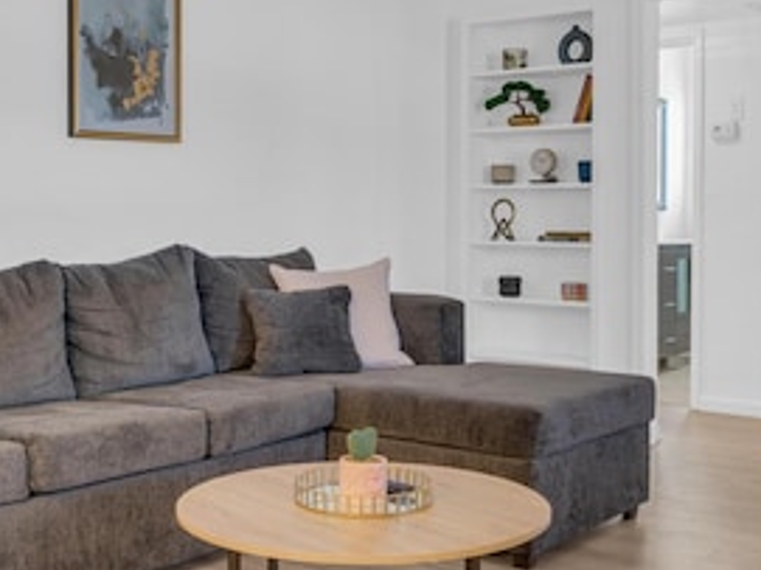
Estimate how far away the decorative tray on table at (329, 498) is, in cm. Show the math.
Edges: (294, 494), (430, 492)
Actual size ≈ 30.9 cm
Apparent size = √((430 − 294)² + (494 − 492)²) = 136 px
Focal length ≈ 1090 px
Depth = focal length × actual size ÷ apparent size = 1090 × 30.9 ÷ 136 = 247.7 cm
